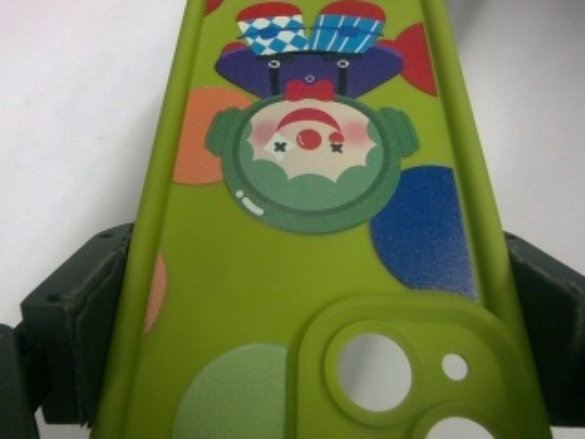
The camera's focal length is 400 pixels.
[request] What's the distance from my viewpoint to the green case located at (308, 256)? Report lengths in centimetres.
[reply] ~7.3 cm.
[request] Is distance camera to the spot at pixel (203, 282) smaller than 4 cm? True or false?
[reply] False.
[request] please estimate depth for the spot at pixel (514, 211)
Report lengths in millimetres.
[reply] ~174 mm.
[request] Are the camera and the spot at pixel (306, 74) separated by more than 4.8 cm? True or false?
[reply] True.
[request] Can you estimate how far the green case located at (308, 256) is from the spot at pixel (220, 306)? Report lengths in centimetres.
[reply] ~1.8 cm.
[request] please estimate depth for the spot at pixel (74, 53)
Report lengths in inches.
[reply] ~7.4 in.
